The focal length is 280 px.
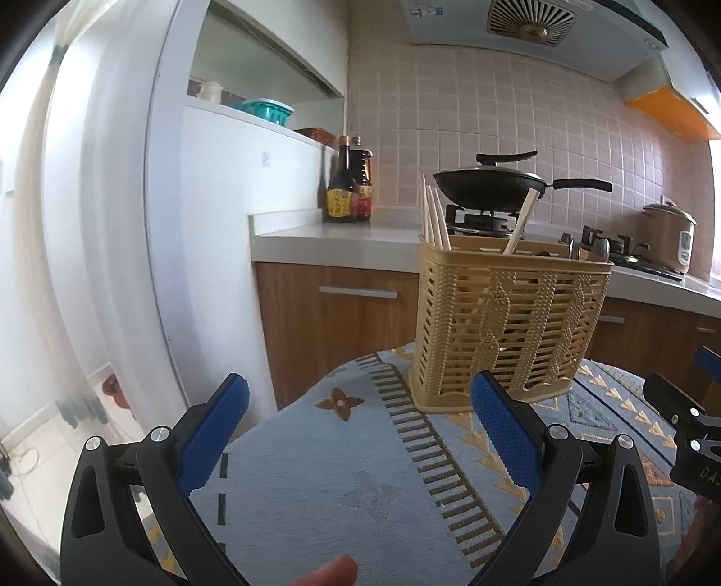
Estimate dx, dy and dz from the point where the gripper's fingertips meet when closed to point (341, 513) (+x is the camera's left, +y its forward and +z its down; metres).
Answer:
(0.012, 0.009, 0.104)

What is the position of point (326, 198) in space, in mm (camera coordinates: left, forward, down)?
(110, 854, -325)

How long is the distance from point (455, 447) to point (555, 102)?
120.6 centimetres

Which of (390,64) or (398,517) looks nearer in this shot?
(398,517)

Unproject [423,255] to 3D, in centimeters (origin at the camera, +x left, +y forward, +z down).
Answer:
(-4.9, 20.9, -3.3)

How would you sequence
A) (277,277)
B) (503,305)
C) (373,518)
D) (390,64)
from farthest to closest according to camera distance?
(390,64)
(277,277)
(503,305)
(373,518)

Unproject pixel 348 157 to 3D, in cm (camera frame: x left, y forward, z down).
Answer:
(3.7, 76.0, -42.5)

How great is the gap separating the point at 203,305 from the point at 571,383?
52.6 cm

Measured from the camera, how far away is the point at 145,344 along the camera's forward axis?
29.3cm

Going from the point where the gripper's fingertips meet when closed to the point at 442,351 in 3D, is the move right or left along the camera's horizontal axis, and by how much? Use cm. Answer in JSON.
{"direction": "right", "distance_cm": 6.4}

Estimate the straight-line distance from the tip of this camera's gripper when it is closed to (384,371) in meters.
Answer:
0.169

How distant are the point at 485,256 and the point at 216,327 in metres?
0.439

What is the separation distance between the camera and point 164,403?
322 mm

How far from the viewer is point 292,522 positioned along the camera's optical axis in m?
0.130

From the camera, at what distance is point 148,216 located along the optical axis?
0.266 meters

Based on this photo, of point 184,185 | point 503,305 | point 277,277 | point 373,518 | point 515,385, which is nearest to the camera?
point 373,518

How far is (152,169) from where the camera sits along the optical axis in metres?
0.253

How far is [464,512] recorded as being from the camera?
13.3 cm

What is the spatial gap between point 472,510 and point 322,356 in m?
0.459

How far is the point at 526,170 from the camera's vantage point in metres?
0.803

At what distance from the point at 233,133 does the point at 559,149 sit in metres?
1.071

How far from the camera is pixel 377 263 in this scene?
1.512 ft

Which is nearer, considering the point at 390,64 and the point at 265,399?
the point at 265,399

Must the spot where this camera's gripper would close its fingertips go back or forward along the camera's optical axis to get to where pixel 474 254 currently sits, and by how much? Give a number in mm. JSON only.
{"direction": "forward", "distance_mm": 43}

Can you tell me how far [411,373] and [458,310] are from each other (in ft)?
0.352

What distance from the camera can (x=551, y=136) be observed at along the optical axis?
0.723 m

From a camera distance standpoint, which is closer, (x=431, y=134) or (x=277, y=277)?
(x=277, y=277)
